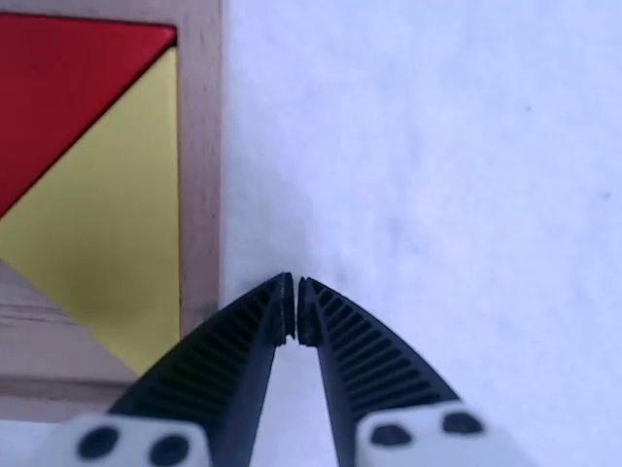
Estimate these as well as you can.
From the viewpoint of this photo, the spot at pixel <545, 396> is 0.134 m away.
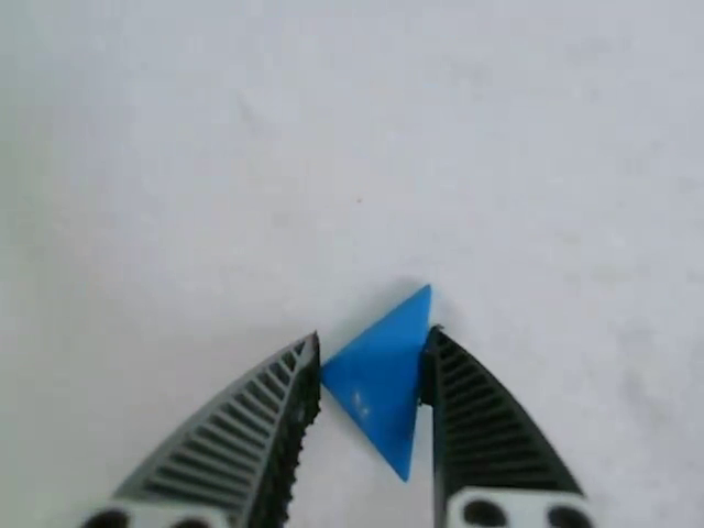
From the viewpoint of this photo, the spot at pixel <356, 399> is 0.117 m away.
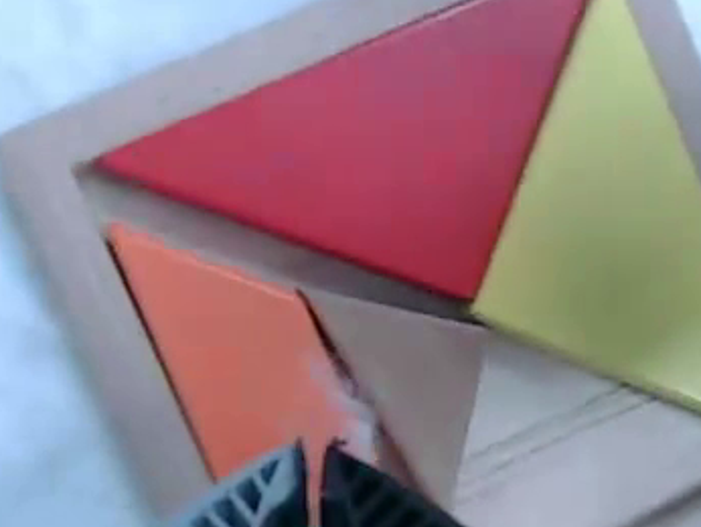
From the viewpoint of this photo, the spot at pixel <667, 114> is 0.166 m away.
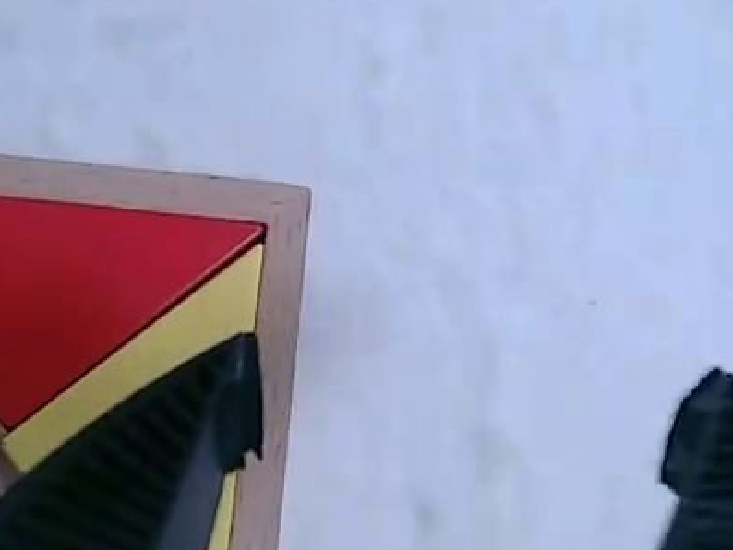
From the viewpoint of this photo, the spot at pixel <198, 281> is 0.178 m away.
